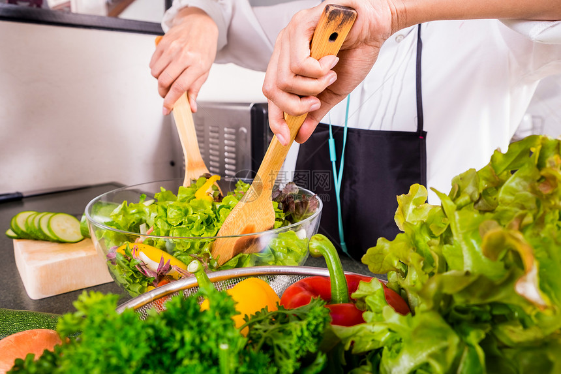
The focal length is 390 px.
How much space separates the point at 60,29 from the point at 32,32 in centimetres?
10

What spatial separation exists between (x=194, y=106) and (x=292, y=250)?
47 centimetres

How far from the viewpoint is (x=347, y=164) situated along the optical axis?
1015 mm

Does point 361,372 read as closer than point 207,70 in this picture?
Yes

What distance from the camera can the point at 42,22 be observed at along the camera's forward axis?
145 cm

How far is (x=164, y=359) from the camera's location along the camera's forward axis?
0.71ft

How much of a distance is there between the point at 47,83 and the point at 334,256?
5.04 feet

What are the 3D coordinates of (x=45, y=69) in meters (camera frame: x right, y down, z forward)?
(-0.90, -0.45, 1.49)

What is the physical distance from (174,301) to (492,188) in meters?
0.25

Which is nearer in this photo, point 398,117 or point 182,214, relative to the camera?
point 182,214

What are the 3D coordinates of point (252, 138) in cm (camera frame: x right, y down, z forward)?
(-9, -16, 130)

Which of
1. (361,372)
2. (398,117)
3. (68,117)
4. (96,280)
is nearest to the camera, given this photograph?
(361,372)

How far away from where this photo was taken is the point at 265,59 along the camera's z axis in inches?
54.4

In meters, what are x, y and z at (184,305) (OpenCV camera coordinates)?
(-0.06, 0.07, 0.24)

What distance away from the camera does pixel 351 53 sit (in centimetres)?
61

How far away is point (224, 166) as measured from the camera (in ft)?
4.79

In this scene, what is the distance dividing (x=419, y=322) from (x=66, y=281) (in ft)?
2.53

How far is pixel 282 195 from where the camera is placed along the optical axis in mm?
784

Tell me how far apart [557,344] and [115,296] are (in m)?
0.26

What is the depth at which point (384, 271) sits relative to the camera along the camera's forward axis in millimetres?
410

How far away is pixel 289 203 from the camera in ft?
2.52

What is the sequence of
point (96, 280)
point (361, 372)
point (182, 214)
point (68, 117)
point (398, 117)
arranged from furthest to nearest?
point (68, 117) > point (398, 117) > point (96, 280) > point (182, 214) > point (361, 372)

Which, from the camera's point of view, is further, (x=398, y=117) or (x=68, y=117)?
(x=68, y=117)
